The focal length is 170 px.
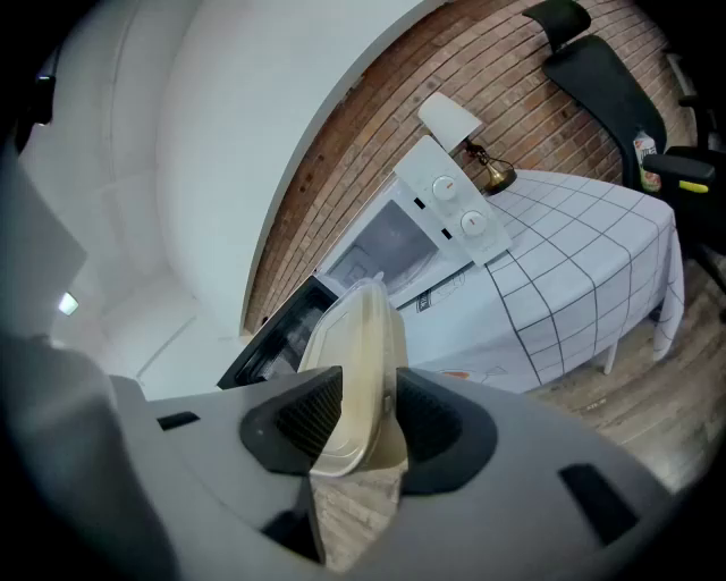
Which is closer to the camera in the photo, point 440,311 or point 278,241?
point 440,311

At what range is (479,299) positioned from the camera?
10.66 inches

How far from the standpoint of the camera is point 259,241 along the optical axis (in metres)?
0.945

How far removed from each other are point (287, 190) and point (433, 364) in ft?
3.372

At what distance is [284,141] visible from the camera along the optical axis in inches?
21.63

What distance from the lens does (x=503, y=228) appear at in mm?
244

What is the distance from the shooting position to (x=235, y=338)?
2.234 meters

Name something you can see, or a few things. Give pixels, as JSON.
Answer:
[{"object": "container", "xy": [356, 356]}]

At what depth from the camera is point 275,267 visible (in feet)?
3.959

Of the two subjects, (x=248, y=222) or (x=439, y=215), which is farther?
(x=248, y=222)

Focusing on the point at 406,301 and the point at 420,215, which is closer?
the point at 420,215

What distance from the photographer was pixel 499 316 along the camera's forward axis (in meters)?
0.214

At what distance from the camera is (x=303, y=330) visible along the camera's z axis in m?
0.411

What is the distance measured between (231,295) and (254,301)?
0.790ft

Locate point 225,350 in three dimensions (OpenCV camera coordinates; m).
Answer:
(-2.162, 0.965, 2.099)

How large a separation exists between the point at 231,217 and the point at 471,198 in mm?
1226

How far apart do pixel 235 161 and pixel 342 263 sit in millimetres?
834

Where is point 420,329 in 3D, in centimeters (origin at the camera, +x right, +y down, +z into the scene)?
(11.6, 9.2, 35.5)
